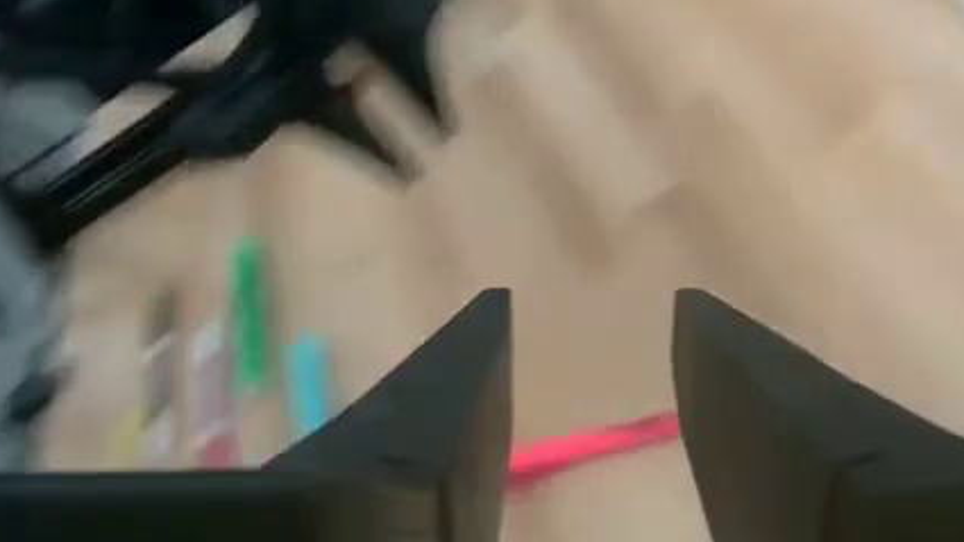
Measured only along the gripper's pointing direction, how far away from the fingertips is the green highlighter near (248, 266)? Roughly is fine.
About 0.36 m, forward only.
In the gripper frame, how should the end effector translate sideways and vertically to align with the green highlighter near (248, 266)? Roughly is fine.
Move 0.20 m to the left and 0.17 m down.
